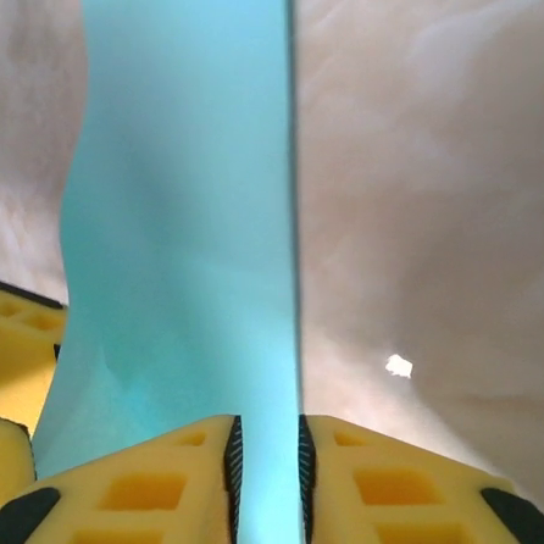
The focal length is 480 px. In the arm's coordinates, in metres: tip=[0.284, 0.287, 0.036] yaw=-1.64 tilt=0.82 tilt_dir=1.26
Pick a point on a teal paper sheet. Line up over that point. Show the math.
Teal paper sheet: at (179, 229)
Spot straight below the gripper: (350, 389)
Gap right in the picture ≈ -0.063 m
Gap up in the picture ≈ 0.028 m
Picture right, in the arm's axes = (cos(yaw), sin(yaw)) = (cos(-1.64), sin(-1.64)) = (-0.069, -0.998)
Picture up, in the arm's axes = (-sin(yaw), cos(yaw)) = (0.998, -0.069)
Move = gap right × picture right + gap up × picture up = -0.063 × (-0.069, -0.998) + 0.028 × (0.998, -0.069) = (0.032, 0.061) m
Goal = tip + move = (0.284, 0.287) + (0.032, 0.061) = (0.316, 0.348) m
Length of the move = √(0.032² + 0.061²) = 0.069 m
Already lined up (within 0.02 m)? 0.069 ≥ 0.02, so no
